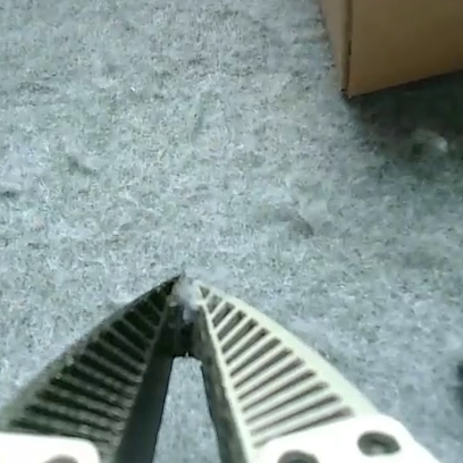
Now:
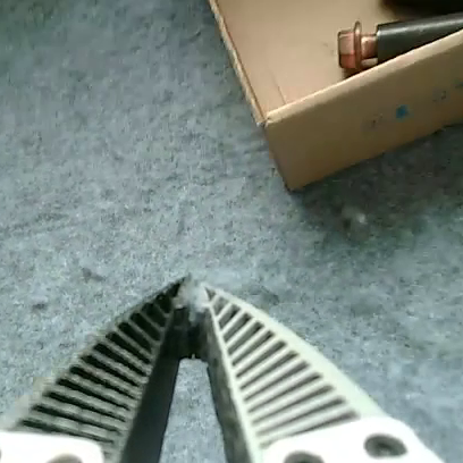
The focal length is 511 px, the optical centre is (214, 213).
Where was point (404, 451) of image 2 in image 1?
on the gripper
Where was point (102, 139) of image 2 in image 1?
[112, 1]
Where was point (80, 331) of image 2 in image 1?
[55, 232]
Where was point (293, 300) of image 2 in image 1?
[331, 235]
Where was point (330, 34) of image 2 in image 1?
out of view
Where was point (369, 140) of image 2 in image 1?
out of view
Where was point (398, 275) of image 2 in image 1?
out of view
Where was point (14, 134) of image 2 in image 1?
out of view
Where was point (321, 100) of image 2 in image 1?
out of view
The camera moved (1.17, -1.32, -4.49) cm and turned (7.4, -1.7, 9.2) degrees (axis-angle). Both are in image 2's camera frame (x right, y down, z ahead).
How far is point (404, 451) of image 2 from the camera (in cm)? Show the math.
In image 1: it moves with the camera, so can't triangulate
Depth ≈ 7.5 cm
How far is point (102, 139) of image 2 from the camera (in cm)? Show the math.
In image 1: (112, 1)
Lens distortion: small
Without the rotation = (112, 1) rotated by (-7.4, 1.7, -9.2) degrees = (106, 92)
Disparity in y = 92 − 139 = -47 px
Pixels from centre = 92 − 213 = -121 px
Depth = (focal length × move down − pixels from centre × move ahead) / disparity = (511 × (-1.32) − (-121) × (-4.49)) / (-47) = (-674.52 − 543.29) / (-47) = -1217.81 / (-47) = 25.9 cm
